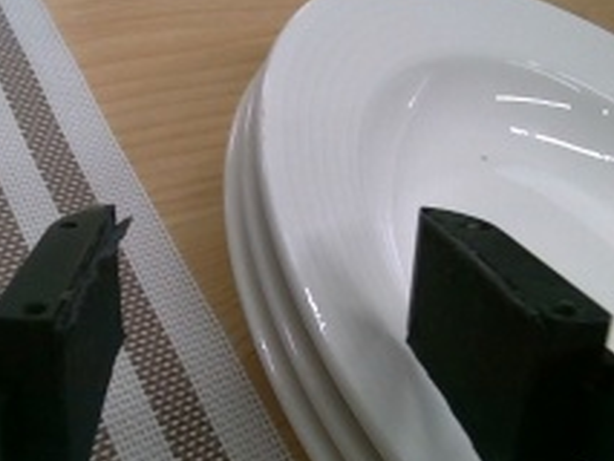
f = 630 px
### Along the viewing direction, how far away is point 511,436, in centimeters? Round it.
The camera is 8 centimeters from point 511,436.

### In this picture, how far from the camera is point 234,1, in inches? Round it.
I'd say 10 inches.

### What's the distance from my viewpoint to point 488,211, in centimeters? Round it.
I'd estimate 20 centimeters.

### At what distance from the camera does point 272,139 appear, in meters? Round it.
It's about 0.13 meters away.

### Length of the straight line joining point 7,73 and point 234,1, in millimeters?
Best guess: 105 millimeters.

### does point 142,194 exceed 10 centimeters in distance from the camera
yep

